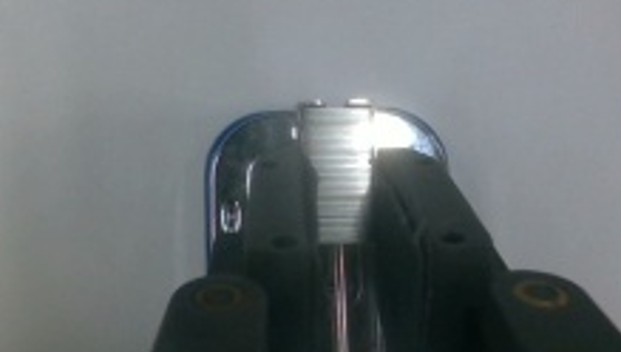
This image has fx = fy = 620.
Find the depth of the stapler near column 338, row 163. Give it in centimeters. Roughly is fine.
Approximately 11 centimeters.
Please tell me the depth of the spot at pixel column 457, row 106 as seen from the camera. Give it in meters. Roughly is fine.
Approximately 0.15 meters.
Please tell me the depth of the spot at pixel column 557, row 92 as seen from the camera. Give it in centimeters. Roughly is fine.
Approximately 15 centimeters.
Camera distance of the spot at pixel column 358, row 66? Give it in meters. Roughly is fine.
Approximately 0.15 meters.
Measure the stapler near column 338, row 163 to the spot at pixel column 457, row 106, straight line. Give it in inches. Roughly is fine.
Approximately 2 inches.
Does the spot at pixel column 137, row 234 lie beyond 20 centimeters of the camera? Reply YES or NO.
NO.
